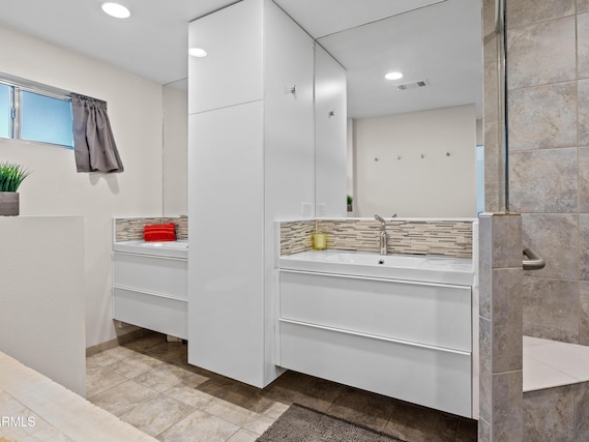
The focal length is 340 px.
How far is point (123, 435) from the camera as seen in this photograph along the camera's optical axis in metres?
0.60

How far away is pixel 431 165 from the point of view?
216 centimetres

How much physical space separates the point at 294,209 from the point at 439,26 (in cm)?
143

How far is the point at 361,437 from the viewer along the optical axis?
69.2 inches

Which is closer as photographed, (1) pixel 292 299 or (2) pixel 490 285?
(2) pixel 490 285

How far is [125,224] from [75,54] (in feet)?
4.60

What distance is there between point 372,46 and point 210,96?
3.75ft

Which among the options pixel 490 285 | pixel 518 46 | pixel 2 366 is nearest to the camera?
pixel 2 366

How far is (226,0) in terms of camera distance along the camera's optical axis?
2.03 metres

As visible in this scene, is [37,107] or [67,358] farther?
[37,107]

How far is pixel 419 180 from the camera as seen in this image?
2194mm

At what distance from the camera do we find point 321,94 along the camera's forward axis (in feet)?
8.25

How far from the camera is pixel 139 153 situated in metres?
3.16

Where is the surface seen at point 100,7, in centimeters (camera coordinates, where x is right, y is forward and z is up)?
(-120, 212, 132)

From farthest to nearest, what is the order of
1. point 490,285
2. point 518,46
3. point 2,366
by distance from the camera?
point 518,46 > point 490,285 > point 2,366

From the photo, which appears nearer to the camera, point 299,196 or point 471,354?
point 471,354

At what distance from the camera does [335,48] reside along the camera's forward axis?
96.5 inches

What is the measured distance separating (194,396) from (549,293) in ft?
7.01

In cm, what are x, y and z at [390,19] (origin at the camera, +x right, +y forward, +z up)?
(61, 220, 129)

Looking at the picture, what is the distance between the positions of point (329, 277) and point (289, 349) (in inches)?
19.9

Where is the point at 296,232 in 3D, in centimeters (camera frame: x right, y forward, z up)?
(1, 224, -7)

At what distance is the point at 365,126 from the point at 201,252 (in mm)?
1403

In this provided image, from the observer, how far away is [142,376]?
2421mm
